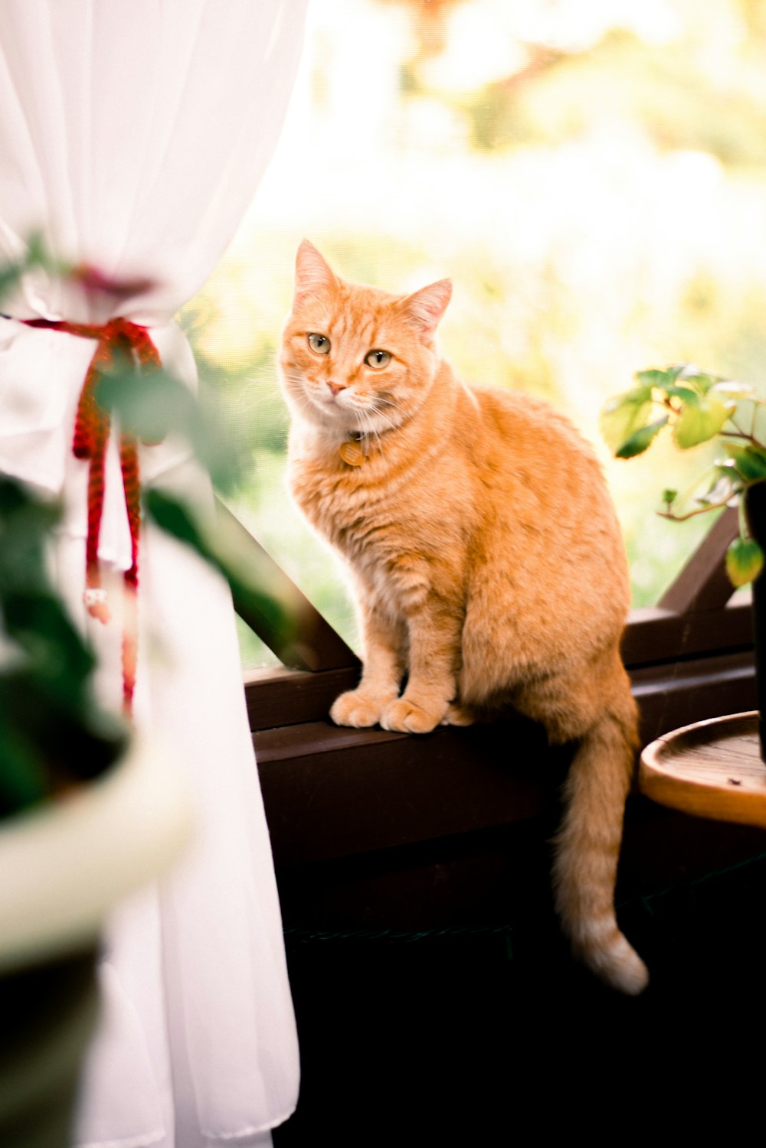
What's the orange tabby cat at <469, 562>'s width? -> 7.8 in.
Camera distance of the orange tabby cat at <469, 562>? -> 42.3 in.
